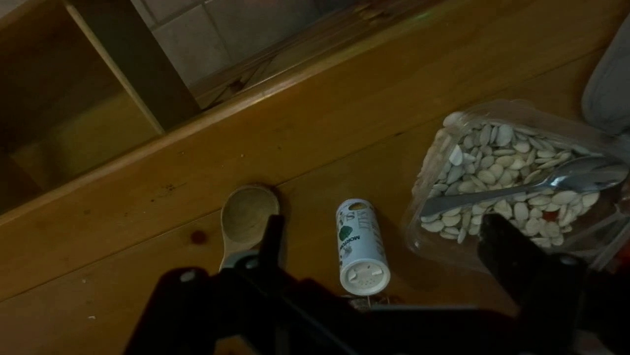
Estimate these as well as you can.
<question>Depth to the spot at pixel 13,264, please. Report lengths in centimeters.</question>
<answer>It's roughly 41.4 centimeters from the lens.</answer>
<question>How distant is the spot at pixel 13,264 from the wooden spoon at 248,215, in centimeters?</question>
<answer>roughly 28.6 centimeters</answer>
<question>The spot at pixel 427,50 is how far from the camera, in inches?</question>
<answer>11.7 inches or so.</answer>
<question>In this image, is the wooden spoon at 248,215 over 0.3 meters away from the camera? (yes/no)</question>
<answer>yes</answer>
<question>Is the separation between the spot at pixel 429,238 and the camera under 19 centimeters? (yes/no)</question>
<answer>no</answer>
